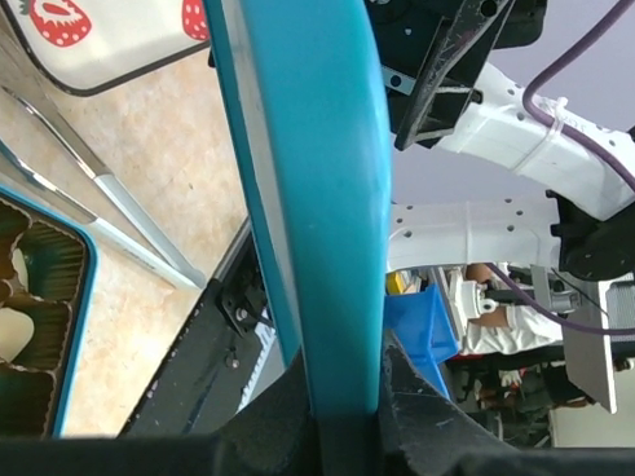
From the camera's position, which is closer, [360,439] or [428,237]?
[360,439]

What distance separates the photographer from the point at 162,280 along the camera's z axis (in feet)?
1.707

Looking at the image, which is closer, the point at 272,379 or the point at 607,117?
the point at 272,379

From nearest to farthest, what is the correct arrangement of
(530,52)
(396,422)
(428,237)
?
1. (396,422)
2. (428,237)
3. (530,52)

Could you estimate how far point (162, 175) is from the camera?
0.541 meters

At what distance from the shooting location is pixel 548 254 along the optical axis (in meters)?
0.519

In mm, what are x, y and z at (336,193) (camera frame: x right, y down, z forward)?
(2, -5, 67)

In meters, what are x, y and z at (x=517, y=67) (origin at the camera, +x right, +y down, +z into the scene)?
(0.273, -0.231, 0.753)

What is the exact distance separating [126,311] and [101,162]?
122 mm

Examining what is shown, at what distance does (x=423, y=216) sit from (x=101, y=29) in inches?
13.21

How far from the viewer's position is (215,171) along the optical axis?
2.056ft

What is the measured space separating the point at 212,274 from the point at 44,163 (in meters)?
0.218

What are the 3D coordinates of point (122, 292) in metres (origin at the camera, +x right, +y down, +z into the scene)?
(-0.161, 0.046, 0.472)

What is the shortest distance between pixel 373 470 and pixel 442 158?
0.819 metres

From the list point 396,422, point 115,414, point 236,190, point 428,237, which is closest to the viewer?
point 396,422

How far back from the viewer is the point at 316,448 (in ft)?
0.308

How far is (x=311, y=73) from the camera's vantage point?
0.062 m

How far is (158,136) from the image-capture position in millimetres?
543

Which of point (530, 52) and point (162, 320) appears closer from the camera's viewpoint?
point (162, 320)

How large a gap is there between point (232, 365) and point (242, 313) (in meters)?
0.058

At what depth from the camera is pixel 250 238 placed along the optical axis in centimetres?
66.1

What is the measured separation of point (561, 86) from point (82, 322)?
682 mm

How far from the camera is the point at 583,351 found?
3.512ft
